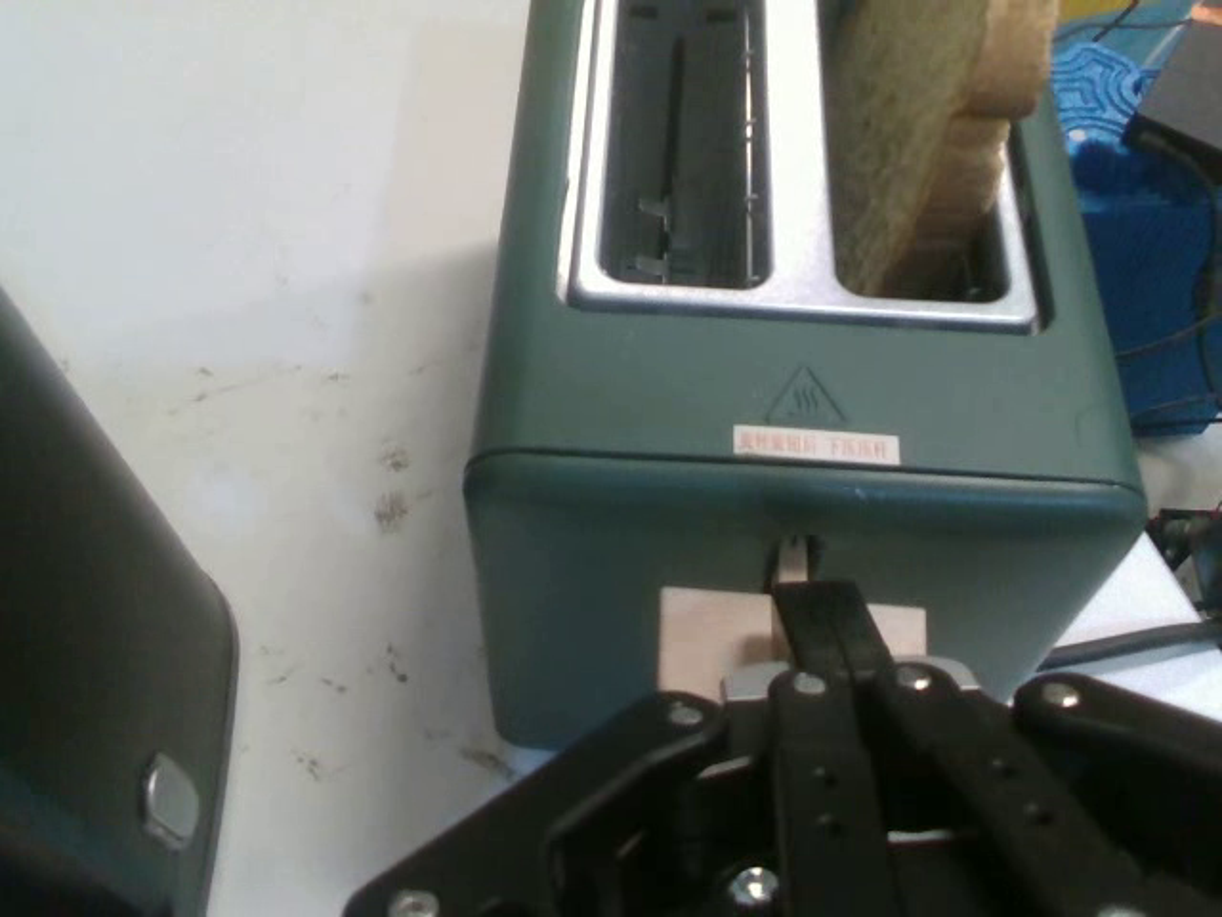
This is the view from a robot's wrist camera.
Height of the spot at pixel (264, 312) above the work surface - 0.0 centimetres
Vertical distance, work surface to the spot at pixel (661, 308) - 16.0 centimetres
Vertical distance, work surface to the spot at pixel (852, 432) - 16.0 centimetres
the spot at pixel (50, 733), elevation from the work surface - 10.1 centimetres
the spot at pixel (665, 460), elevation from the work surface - 15.8 centimetres
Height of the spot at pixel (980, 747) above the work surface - 21.6 centimetres
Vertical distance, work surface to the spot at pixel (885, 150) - 15.1 centimetres
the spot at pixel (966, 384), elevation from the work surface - 16.0 centimetres
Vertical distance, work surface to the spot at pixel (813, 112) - 16.0 centimetres
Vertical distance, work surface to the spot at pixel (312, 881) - 0.0 centimetres
